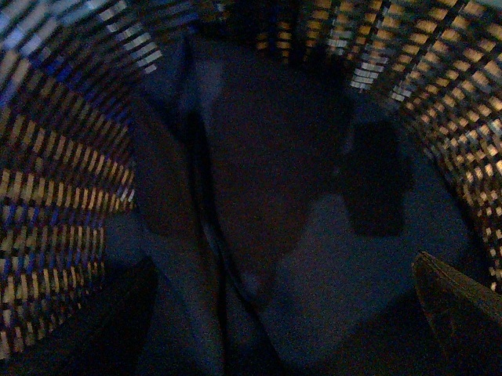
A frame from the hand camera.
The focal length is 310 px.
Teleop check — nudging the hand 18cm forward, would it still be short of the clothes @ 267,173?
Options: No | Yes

No

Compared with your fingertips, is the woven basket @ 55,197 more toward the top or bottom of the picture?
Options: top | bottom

top

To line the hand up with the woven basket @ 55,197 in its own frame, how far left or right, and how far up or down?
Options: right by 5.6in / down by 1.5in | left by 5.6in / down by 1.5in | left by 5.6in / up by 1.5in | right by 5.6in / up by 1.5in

left by 5.6in / down by 1.5in

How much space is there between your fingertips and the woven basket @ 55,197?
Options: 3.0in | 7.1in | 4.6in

7.1in

